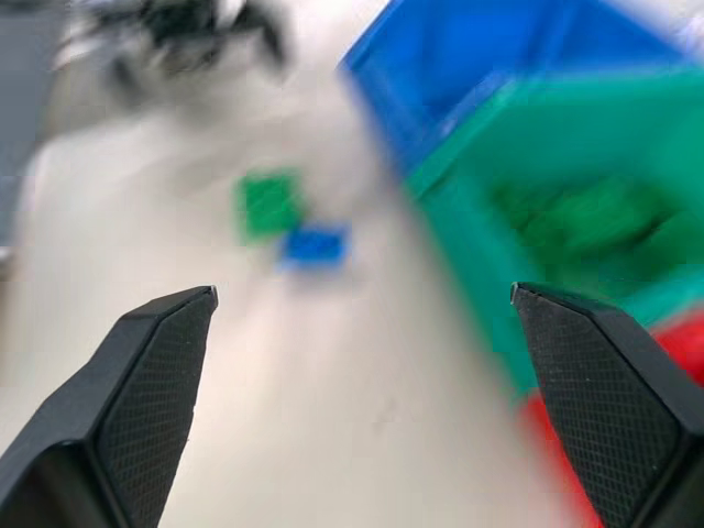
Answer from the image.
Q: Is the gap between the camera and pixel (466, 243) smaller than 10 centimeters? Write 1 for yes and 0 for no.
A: 0
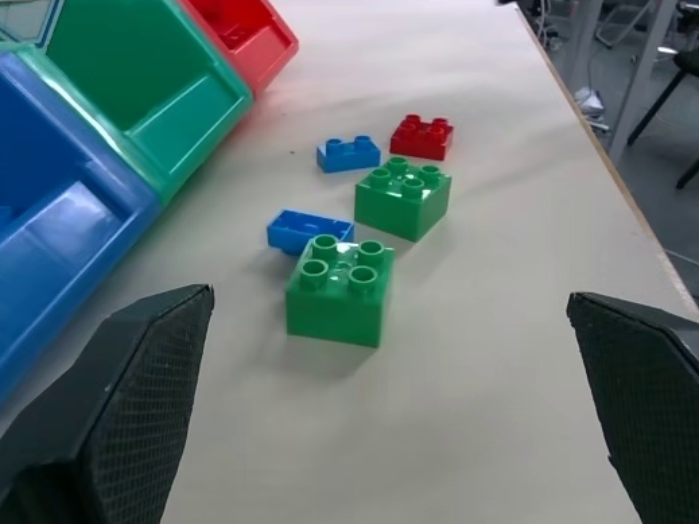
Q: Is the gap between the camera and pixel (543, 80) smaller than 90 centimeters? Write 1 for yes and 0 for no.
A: 1
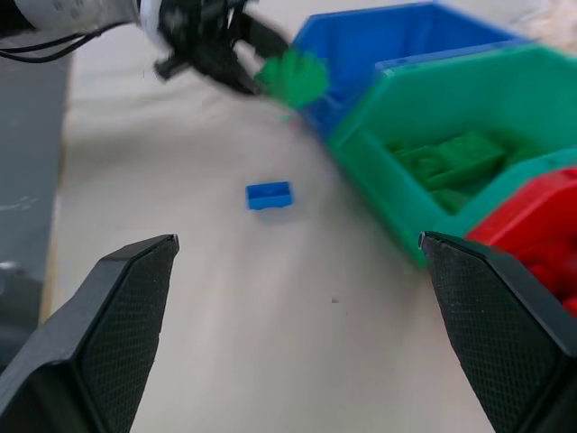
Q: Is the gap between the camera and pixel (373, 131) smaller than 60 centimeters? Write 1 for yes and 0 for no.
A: 1
